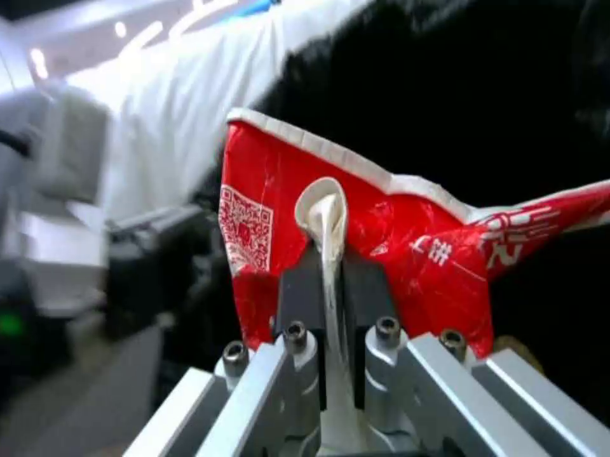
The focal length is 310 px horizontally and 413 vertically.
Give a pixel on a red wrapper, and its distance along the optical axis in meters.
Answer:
(387, 242), 0.135 meters

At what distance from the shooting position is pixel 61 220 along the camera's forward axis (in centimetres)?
15.7

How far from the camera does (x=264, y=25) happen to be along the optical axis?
0.535m

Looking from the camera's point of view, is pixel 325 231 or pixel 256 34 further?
pixel 256 34

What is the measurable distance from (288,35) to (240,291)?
1.582 ft

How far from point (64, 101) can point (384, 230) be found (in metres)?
0.164

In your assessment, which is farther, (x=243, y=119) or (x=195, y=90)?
(x=195, y=90)

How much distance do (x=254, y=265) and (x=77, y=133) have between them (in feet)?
0.355

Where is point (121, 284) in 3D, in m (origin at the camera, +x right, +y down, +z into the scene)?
(-0.097, 0.023, 0.164)

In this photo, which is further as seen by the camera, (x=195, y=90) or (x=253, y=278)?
(x=195, y=90)

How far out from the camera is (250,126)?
0.480 ft

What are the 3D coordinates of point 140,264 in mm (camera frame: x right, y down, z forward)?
(-87, 15, 165)

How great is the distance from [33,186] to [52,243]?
2.3 centimetres

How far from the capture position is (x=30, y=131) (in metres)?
0.153

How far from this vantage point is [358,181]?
14.3cm

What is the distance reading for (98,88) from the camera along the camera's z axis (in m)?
0.496

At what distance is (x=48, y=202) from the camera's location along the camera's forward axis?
15.4cm

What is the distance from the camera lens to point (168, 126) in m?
0.500
